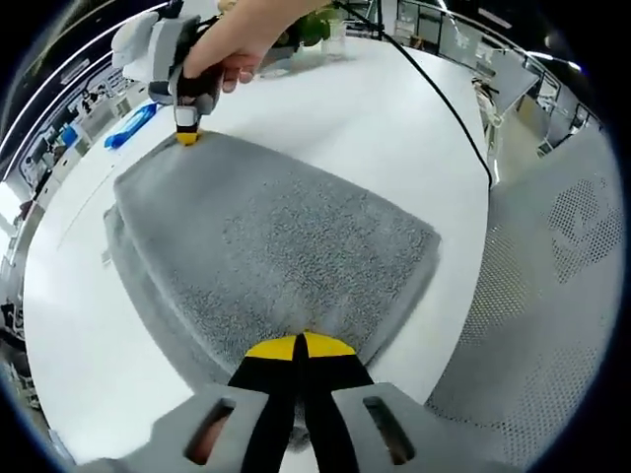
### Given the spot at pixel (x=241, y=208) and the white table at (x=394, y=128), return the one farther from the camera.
Probably the white table at (x=394, y=128).

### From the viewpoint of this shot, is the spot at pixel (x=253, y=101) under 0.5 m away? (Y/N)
Y.

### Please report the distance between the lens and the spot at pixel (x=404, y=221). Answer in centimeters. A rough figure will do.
The depth is 13 cm.

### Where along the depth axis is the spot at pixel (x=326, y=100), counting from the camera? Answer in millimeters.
It's roughly 276 mm from the lens.

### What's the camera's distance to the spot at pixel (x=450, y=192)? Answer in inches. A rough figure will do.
Approximately 7 in.

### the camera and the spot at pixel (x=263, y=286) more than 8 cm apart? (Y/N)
Y.

